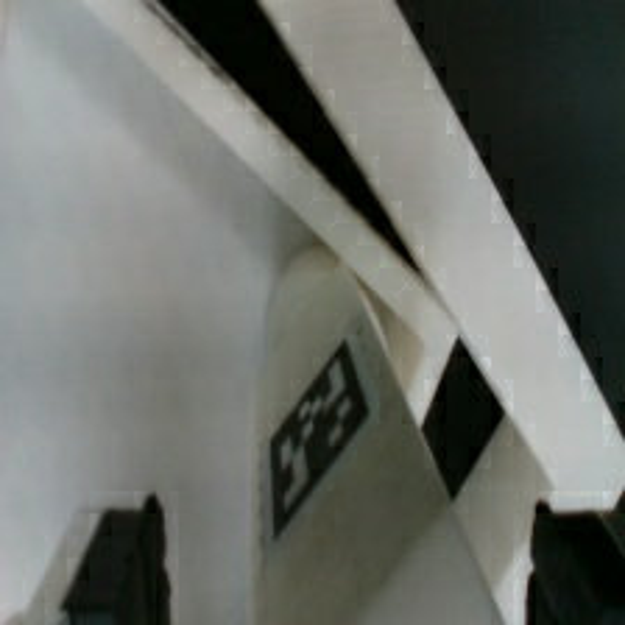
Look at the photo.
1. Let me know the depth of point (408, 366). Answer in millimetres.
About 122mm.
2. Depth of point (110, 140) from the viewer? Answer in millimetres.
About 126mm.
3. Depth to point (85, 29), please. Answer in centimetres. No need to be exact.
About 12cm.
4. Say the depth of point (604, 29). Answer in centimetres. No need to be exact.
About 14cm.
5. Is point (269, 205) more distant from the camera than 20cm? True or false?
False.
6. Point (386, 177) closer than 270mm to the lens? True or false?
True.
